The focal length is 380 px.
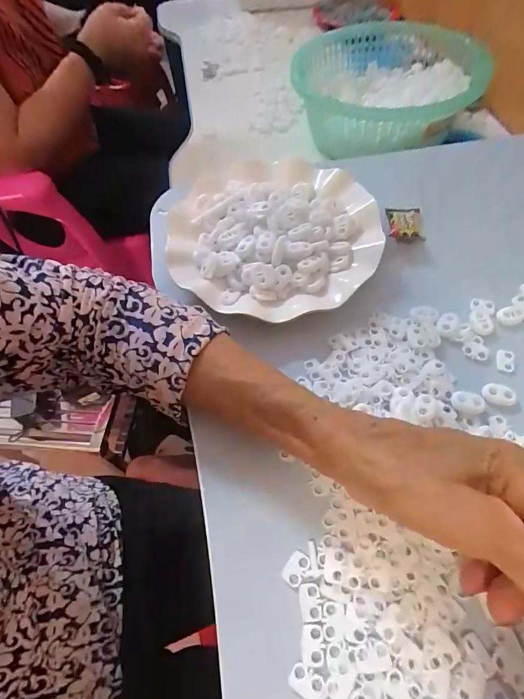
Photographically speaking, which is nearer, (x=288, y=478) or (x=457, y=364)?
(x=288, y=478)

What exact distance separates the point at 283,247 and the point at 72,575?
1.054 ft

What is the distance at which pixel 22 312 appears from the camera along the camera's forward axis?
0.742 ft

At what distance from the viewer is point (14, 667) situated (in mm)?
249

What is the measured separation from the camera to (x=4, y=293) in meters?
0.219

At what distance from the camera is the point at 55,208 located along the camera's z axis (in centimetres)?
69.2

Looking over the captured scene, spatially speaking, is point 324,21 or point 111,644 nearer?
point 111,644

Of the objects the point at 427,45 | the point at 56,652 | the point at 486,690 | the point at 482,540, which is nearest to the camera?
the point at 482,540

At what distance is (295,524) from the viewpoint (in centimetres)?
24.0

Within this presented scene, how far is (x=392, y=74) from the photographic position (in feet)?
1.843

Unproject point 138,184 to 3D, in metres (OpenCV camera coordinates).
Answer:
(-0.391, -0.524, 1.211)

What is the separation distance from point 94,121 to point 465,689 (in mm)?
1120

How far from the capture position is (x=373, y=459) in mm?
176

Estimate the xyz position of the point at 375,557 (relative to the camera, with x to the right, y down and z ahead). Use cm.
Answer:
(6.6, 12.2, 22.3)

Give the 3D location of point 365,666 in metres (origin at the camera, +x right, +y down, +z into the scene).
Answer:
(0.054, 0.167, 0.200)

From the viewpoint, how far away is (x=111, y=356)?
258mm

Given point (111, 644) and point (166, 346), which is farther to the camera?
point (111, 644)

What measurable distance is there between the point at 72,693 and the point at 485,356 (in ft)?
1.277

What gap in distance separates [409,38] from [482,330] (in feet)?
1.606

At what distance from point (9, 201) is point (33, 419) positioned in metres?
0.464

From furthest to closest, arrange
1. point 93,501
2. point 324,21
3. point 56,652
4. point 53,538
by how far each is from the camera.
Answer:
point 324,21
point 93,501
point 53,538
point 56,652

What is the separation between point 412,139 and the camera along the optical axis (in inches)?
18.38
